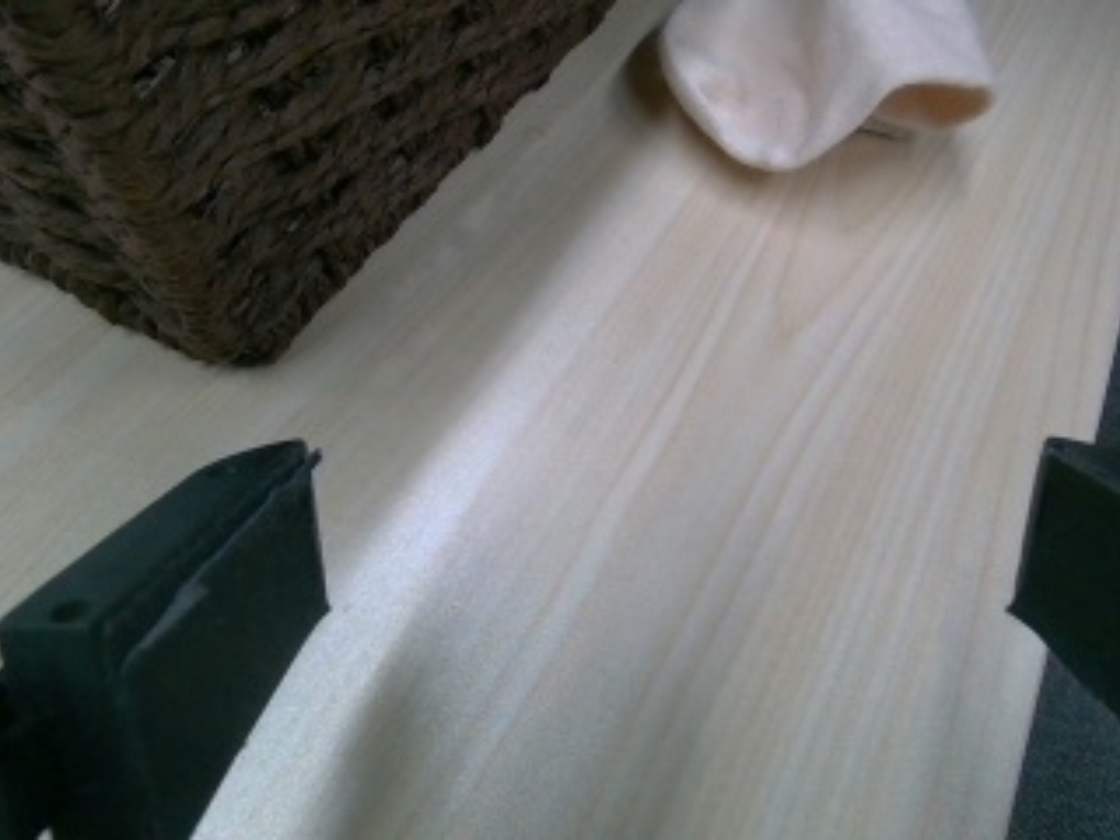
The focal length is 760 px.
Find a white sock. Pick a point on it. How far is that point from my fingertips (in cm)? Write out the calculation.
Where the fingertips would meet: pixel (660, 470), depth: about 11.4 cm
White sock: pixel (789, 68), depth: about 19.3 cm
Ahead = object depth - fingertip depth = 19.3 - 11.4 = 7.9 cm
Right of the fingertips: about 4.0 cm
Down from the fingertips: about -9.7 cm
Total distance = sqrt(ahead^2 + right^2 + down^2) = sqrt(7.9^2 + 4.0^2 + (-9.7)^2) = 13.1 cm
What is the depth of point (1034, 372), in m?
0.177
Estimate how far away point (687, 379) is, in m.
0.163
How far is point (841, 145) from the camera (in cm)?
20.7
